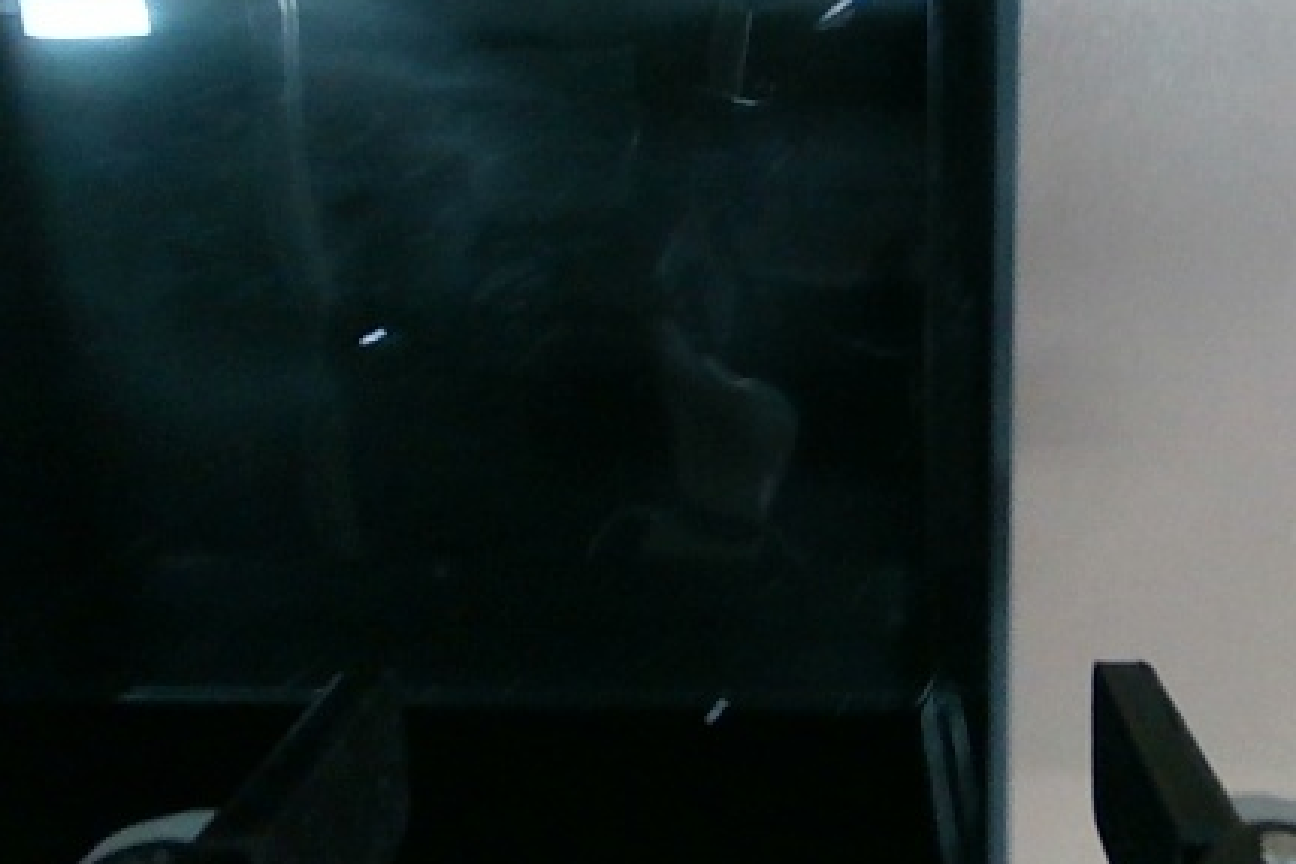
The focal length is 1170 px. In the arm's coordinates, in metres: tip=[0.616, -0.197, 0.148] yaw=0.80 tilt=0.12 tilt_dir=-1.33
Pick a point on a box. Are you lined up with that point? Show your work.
Box: pixel (433, 258)
Spot straight below the gripper: (818, 353)
Error right in the image ≈ -0.104 m
Error up in the image ≈ 0.027 m
Image right, in the arm's axes = (cos(yaw), sin(yaw)) = (cos(0.80), sin(0.80)) = (0.697, 0.717)
Image up, in the arm's axes = (-sin(yaw), cos(yaw)) = (-0.717, 0.697)
Move = error right × image right + error up × image up = -0.104 × (0.697, 0.717) + 0.027 × (-0.717, 0.697) = (-0.092, -0.056) m
Goal = tip + move = (0.616, -0.197) + (-0.092, -0.056) = (0.524, -0.253) m
Length of the move = √((-0.092)² + (-0.056)²) = 0.108 m
Lined up (within 0.02 m)? 0.108 ≥ 0.02, so no
